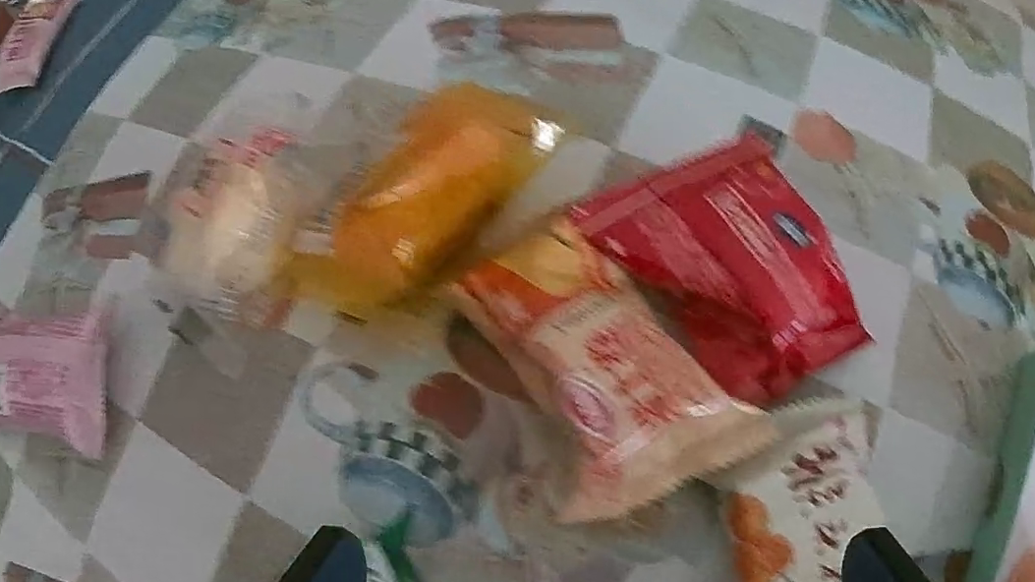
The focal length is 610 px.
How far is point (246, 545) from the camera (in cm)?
17.9
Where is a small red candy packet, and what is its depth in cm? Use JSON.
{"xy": [719, 232], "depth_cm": 17.8}
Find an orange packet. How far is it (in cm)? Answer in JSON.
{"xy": [578, 334], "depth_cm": 16.6}
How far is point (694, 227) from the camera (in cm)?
18.0
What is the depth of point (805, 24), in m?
0.27
